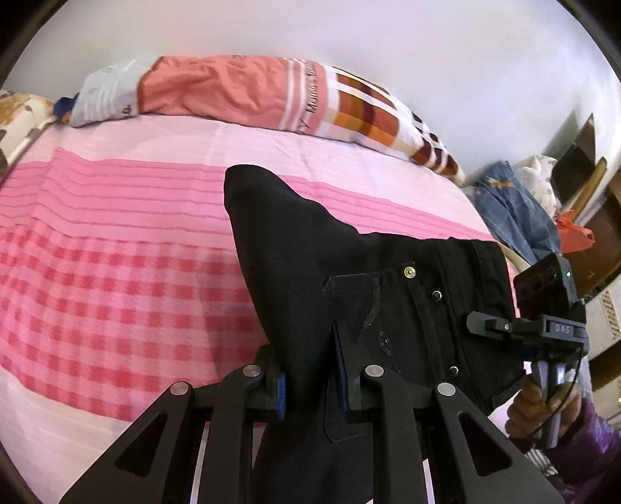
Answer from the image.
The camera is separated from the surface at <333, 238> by 14 cm.
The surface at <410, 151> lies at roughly 52 cm from the camera.
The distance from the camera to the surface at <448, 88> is 48 cm.
